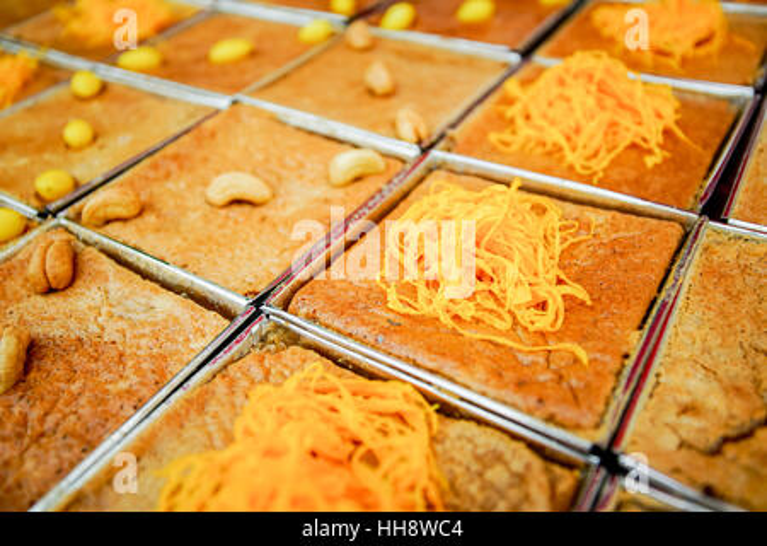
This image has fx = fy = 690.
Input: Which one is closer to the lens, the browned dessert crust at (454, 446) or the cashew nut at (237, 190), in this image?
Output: The browned dessert crust
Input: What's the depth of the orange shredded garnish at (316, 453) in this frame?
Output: 15.8 centimetres
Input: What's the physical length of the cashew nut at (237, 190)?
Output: 2.2 centimetres
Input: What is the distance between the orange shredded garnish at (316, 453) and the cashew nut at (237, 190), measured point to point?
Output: 11.3 centimetres
